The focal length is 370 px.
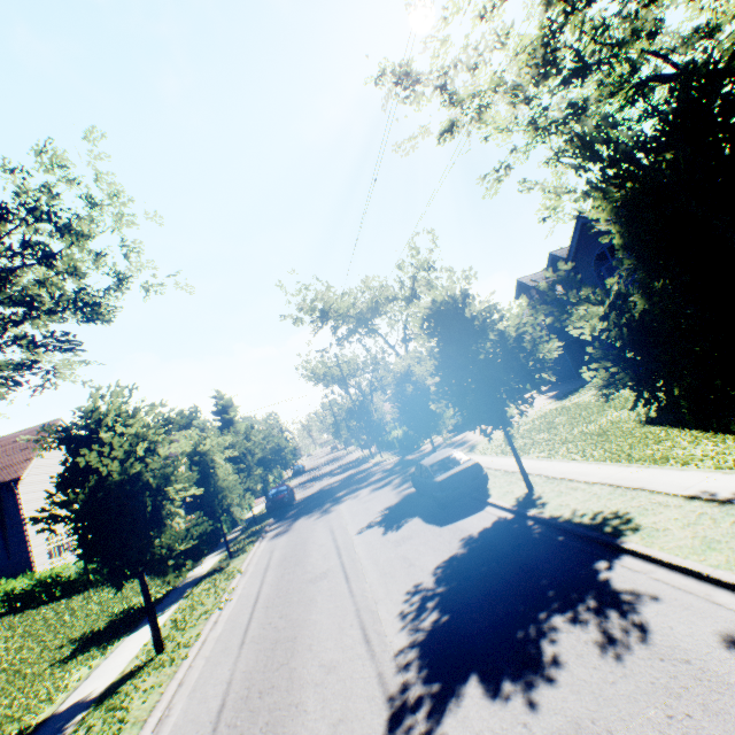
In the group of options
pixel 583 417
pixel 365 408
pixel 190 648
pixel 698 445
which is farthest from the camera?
pixel 365 408

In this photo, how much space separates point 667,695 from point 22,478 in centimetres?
3244

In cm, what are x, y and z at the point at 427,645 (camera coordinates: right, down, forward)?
(98, 454, 598)

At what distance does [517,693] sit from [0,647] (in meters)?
19.7

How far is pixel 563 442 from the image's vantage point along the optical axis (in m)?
15.6

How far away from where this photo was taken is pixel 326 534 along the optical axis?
15461 mm

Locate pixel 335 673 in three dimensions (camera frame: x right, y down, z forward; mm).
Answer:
(-530, 5137, 6168)

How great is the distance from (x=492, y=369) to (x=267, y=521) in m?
19.5

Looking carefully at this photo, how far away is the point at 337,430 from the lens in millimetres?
67625

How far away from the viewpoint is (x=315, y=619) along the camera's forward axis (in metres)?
8.34

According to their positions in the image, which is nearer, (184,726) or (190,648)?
(184,726)

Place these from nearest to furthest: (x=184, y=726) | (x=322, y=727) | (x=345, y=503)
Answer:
(x=322, y=727) → (x=184, y=726) → (x=345, y=503)

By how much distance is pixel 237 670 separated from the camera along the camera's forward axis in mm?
7473

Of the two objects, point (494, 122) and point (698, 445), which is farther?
point (494, 122)

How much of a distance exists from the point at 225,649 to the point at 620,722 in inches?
322

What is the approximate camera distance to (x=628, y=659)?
14.4 feet

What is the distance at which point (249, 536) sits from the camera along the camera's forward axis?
816 inches

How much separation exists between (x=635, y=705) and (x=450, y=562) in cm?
501

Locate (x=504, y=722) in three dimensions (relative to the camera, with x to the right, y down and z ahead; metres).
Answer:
(1.56, 4.03, 4.17)

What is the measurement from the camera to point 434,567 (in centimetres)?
866

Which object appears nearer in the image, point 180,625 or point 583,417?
point 180,625

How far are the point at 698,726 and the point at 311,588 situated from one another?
28.5 feet

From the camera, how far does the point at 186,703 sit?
698 cm
